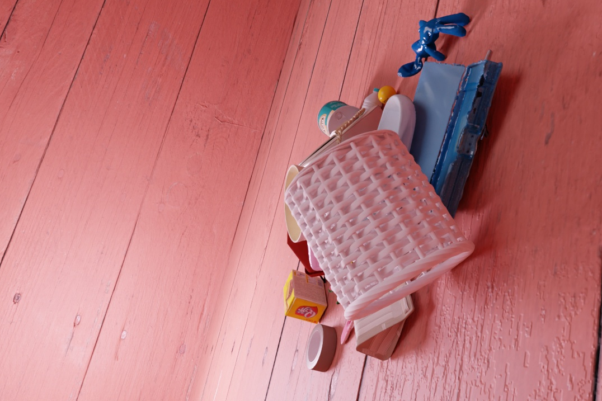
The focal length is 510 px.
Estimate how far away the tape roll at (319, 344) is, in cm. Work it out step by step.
Edges: (326, 325), (316, 370)
Actual size: about 9.7 cm
Size in pixels = sqrt((326 - 316)^2 + (370 - 325)^2) = 46 px
Depth = focal length * actual size / size in pixels = 510 * 9.7 / 46 = 107.5 cm
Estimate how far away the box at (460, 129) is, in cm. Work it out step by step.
Edges: (494, 62), (451, 216)
Actual size: about 24.5 cm
Size in pixels = sqrt((494 - 451)^2 + (216 - 62)^2) = 160 px
Depth = focal length * actual size / size in pixels = 510 * 24.5 / 160 = 78.1 cm
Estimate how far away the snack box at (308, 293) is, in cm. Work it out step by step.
Edges: (305, 273), (305, 321)
Actual size: about 11.1 cm
Size in pixels = 321 - 273 = 48 px
Depth = focal length * actual size / size in pixels = 510 * 11.1 / 48 = 117.9 cm
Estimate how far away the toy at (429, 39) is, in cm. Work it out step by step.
Edges: (460, 12), (405, 77)
Actual size: about 16.1 cm
Size in pixels = sqrt((460 - 405)^2 + (77 - 12)^2) = 85 px
Depth = focal length * actual size / size in pixels = 510 * 16.1 / 85 = 96.6 cm
